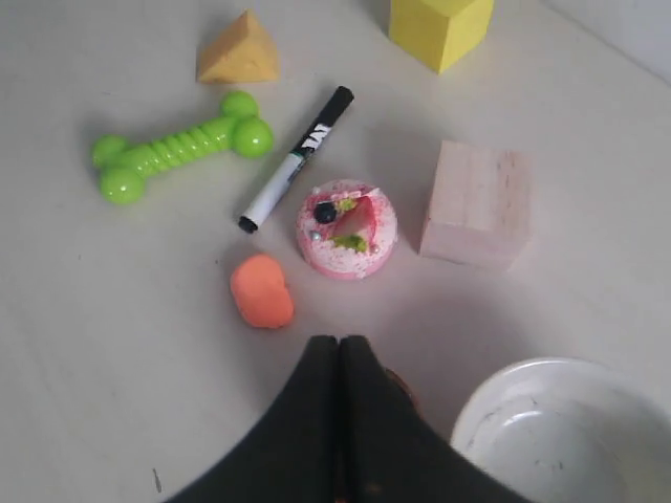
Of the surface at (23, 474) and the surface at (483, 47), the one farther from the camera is the surface at (483, 47).
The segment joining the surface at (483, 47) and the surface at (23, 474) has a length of 463 millimeters.
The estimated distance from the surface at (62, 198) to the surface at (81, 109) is 86 millimeters.
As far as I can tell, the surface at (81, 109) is 438 millimeters from the camera.
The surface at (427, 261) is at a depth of 364 millimeters.
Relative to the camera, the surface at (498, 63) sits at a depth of 445 millimeters.
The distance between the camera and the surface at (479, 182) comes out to 321 millimeters.
